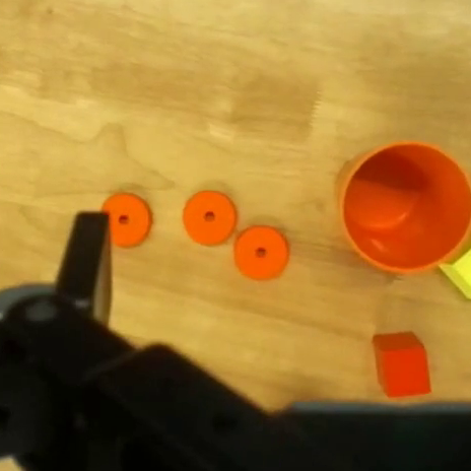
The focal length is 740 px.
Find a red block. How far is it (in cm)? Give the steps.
Position in the image: (397, 346)
Opposite edges: (377, 367), (426, 360)
Size in pixels = √((426 − 377)² + (367 − 360)²) = 49 px
Real size ≈ 3.2 cm
Distance = focal length × real size ÷ size in pixels = 740 × 3.2 ÷ 49 = 48.3 cm
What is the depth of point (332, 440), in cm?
8.9
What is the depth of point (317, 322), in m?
0.525
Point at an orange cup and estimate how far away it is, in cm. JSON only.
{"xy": [406, 204], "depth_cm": 50.8}
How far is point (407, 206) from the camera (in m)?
0.507
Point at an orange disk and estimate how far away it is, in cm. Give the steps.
Position in the image: (208, 209)
Opposite edges: (183, 218), (237, 218)
Size in pixels = 237 − 183 = 54 px
Real size ≈ 3.7 cm
Distance = focal length × real size ÷ size in pixels = 740 × 3.7 ÷ 54 = 50.7 cm
